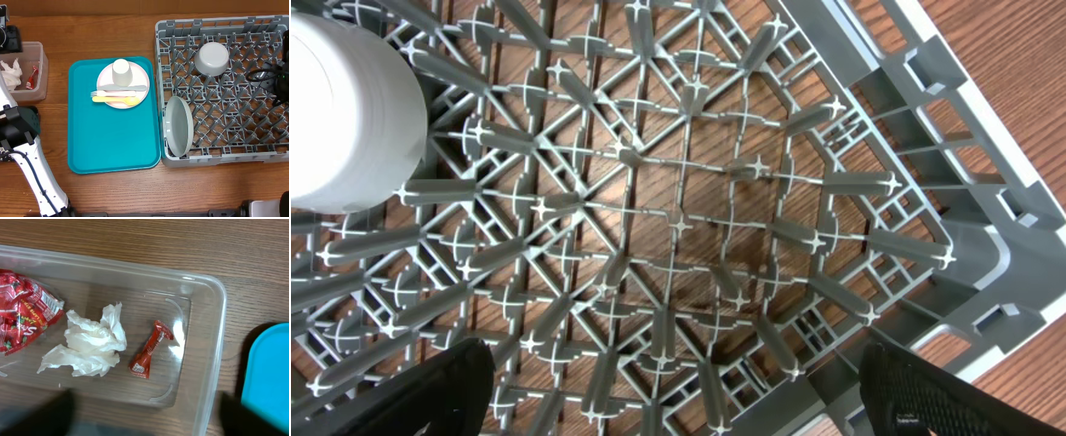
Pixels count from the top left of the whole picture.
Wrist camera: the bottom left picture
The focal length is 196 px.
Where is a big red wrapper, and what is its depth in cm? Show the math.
Position in the image: (14, 309)
Edges: (4, 269), (35, 339)
Span in pixels = sqrt((35 - 4)^2 + (339 - 269)^2) = 77 px
True span ≈ 9.5 cm
Depth = focal length * true span / span in pixels = 196 * 9.5 / 77 = 24.2 cm
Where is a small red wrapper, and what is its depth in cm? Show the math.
Position in the image: (149, 351)
Edges: (138, 376), (165, 326)
Span in pixels = sqrt((165 - 138)^2 + (376 - 326)^2) = 57 px
True span ≈ 7.7 cm
Depth = focal length * true span / span in pixels = 196 * 7.7 / 57 = 26.5 cm
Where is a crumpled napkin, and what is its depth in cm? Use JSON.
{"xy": [89, 342], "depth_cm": 22.9}
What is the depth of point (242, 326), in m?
0.265
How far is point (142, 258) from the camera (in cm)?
26.3
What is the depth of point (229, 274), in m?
0.260
